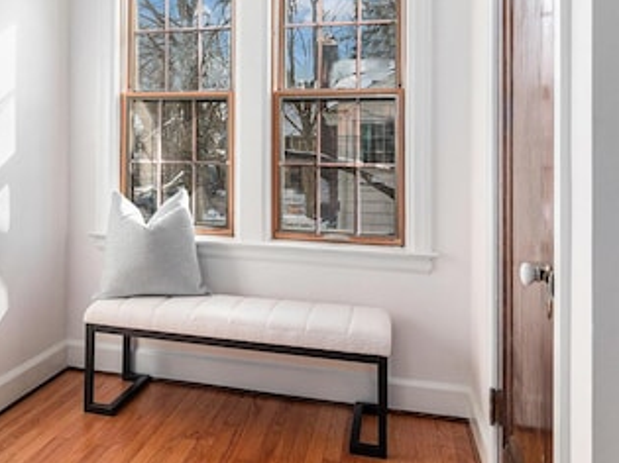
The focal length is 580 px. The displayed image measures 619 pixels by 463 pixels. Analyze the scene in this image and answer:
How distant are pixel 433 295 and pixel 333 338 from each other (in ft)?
2.05

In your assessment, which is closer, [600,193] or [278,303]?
[600,193]

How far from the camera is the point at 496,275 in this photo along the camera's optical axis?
7.44 feet

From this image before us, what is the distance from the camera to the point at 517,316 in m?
1.95

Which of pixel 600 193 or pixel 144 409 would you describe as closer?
pixel 600 193

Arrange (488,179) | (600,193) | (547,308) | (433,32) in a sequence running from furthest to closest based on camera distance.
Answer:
(433,32), (488,179), (547,308), (600,193)

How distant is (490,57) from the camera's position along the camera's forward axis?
7.33ft

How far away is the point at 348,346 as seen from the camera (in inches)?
101

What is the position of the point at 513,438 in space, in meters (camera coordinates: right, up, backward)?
(0.60, -0.62, -2.02)

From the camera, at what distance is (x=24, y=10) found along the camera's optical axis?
258 cm

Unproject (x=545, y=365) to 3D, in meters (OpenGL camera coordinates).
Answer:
(0.55, -0.31, -1.57)

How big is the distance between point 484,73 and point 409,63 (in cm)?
52

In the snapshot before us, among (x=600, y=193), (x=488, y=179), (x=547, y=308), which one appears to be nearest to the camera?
(x=600, y=193)

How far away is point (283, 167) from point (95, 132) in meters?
1.06

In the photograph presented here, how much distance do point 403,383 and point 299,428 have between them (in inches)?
22.5

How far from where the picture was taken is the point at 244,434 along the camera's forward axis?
2643 millimetres

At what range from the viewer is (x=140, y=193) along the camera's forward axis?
10.3 ft

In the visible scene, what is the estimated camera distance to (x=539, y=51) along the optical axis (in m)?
1.56

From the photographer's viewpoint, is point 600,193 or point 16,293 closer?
point 600,193

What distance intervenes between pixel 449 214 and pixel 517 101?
1.06 meters

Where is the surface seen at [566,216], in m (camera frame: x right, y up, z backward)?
(0.47, 0.04, -1.19)

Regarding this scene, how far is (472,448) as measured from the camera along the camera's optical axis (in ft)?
8.85

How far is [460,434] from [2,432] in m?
2.00
